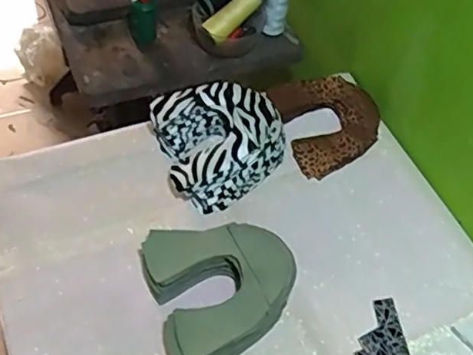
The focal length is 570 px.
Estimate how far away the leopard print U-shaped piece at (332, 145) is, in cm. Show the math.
Edges: (281, 84), (321, 180)
True size: about 15.8 cm
Apparent size = sqrt((321 - 281)^2 + (180 - 84)^2) = 104 px
Distance = focal length * true size / apparent size = 570 * 15.8 / 104 = 86.6 cm
